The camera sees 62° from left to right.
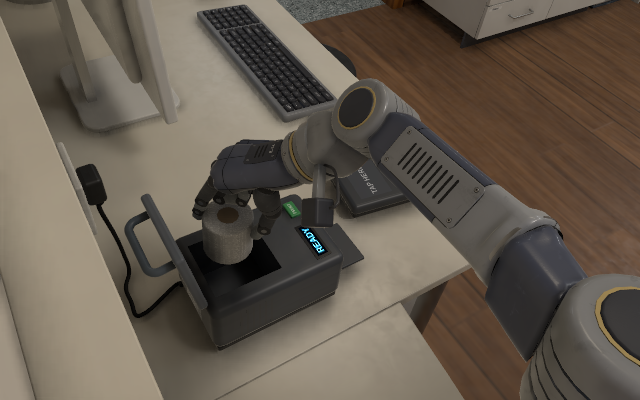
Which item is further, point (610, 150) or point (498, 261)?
point (610, 150)

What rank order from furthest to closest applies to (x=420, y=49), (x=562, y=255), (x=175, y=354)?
(x=420, y=49), (x=175, y=354), (x=562, y=255)

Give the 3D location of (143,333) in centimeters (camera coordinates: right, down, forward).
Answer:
(-24.6, 18.6, 73.9)

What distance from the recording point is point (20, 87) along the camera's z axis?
0.602m

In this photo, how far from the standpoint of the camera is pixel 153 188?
36.17 inches

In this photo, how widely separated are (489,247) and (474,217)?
2.8 centimetres

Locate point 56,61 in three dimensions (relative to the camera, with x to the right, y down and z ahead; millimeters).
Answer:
(-564, -297, 1133)

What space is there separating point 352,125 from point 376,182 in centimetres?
44.5

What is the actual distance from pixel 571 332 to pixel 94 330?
34.0cm

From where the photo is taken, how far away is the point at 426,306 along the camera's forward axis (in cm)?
112.9

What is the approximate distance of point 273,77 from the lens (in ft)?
3.693

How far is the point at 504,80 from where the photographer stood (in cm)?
279.6

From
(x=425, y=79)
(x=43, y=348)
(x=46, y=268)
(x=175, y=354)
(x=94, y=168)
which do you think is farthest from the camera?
(x=425, y=79)

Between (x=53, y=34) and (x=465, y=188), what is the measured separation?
1137 mm

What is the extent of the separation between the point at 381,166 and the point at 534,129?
2322 mm

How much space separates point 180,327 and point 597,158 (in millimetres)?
2273

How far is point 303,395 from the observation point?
70.1 cm

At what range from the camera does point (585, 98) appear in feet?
9.031

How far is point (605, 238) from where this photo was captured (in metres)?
2.111

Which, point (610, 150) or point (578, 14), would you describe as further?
point (578, 14)

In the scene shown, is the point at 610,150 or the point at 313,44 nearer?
the point at 313,44

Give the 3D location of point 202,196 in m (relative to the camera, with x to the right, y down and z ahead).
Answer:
(-0.135, -0.004, 0.606)

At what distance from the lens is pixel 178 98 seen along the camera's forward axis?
1.070 metres
